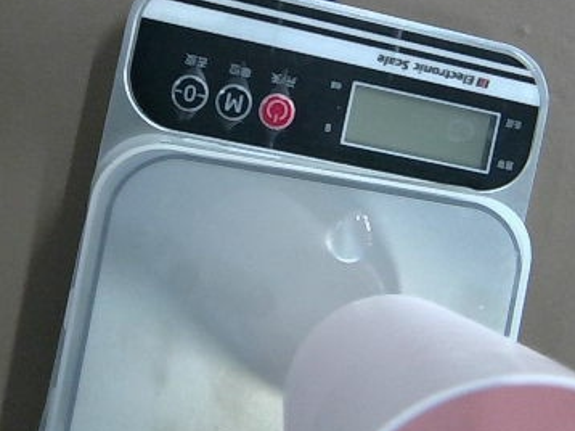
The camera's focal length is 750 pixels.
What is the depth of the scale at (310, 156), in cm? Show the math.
Actual span ≈ 14.7 cm
Edges: (85, 224), (519, 316)
Apparent span = √((519 - 85)² + (316 - 224)²) = 444 px
Depth = focal length · actual span / apparent span = 750 · 14.7 / 444 = 24.8 cm
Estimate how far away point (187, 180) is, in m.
0.228
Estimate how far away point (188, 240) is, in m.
0.230
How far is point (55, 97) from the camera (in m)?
0.251
